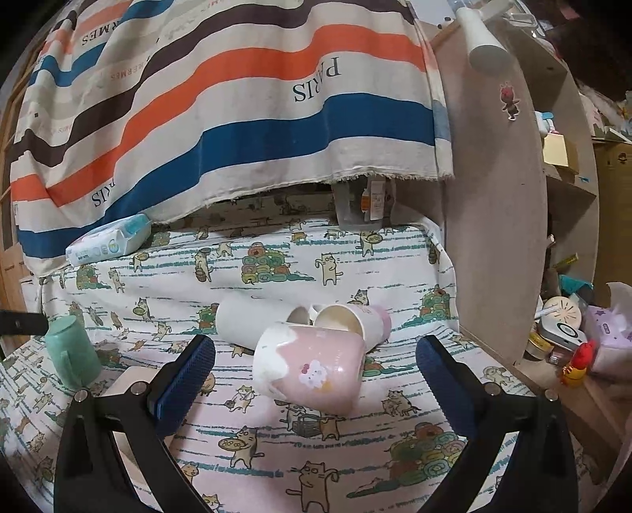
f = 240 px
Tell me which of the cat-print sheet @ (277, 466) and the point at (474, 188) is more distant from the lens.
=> The point at (474, 188).
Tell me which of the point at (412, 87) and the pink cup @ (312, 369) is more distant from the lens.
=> The point at (412, 87).
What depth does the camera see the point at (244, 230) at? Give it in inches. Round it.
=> 17 inches.
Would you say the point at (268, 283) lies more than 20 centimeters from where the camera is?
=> Yes.
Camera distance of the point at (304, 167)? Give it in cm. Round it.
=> 36 centimeters.
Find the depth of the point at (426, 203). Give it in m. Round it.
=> 0.41 meters.
